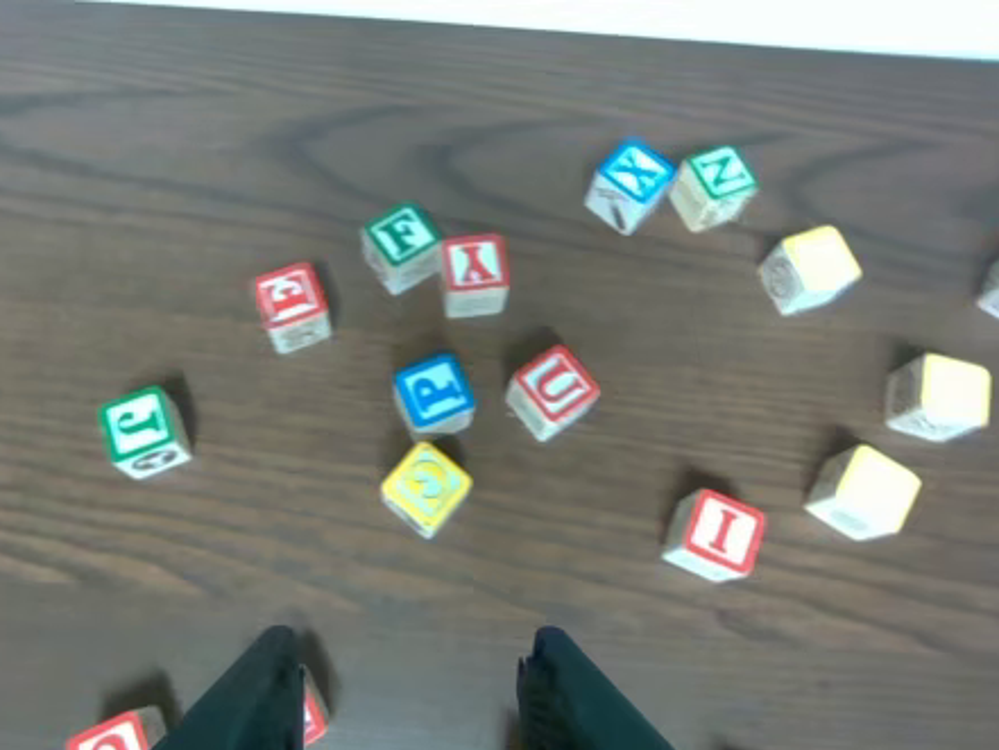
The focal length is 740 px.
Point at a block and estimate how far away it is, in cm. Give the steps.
Position in the image: (866, 488)
Opposite edges: (842, 530), (886, 457)
Size in pixels = sqrt((886 - 842)**2 + (530 - 457)**2) = 85 px
Real size ~ 3.9 cm
Distance from the camera = focal length * real size / size in pixels = 740 * 3.9 / 85 = 34.0 cm
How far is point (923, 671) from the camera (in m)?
0.333
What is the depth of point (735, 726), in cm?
32.6
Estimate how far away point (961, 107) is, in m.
0.430
